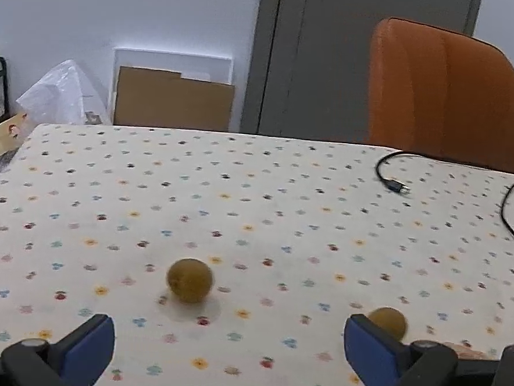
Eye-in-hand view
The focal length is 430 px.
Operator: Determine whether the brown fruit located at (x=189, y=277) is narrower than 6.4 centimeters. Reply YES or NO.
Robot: YES.
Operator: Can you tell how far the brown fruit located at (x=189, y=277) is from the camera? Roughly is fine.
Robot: Its depth is about 0.25 meters.
